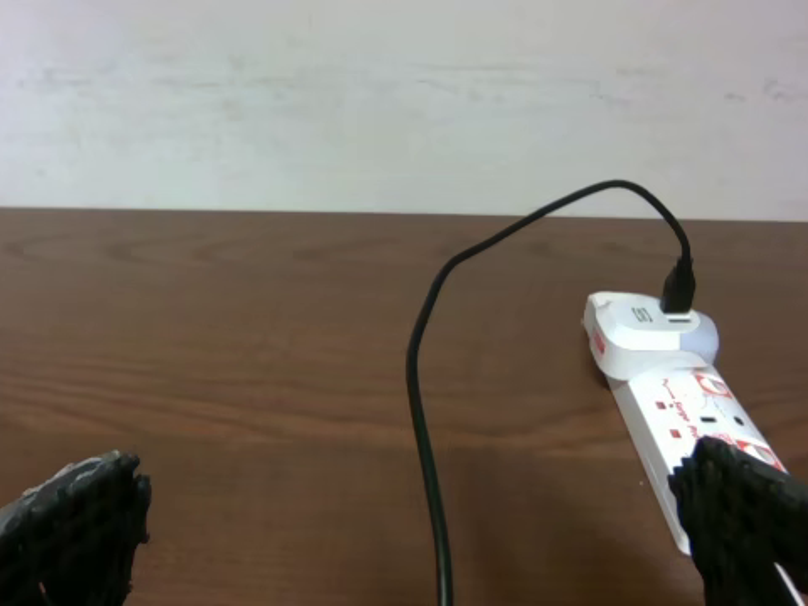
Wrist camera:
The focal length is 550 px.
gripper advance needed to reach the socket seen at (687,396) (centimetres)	19
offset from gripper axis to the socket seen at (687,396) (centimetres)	right 17, down 11
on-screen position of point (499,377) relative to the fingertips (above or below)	above
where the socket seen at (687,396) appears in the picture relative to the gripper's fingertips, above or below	above
